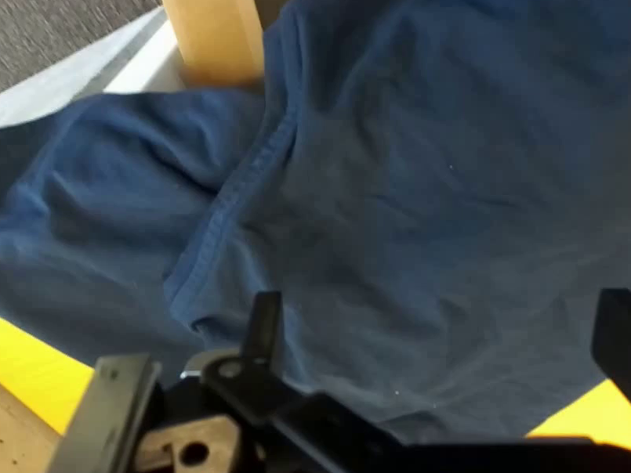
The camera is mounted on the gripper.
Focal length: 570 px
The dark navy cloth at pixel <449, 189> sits 9 in from the camera.
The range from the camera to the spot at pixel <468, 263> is 10 in.
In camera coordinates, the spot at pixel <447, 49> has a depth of 9 in.
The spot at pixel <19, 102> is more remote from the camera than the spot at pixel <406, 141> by 24 in.
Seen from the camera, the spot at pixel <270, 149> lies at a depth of 10 in.
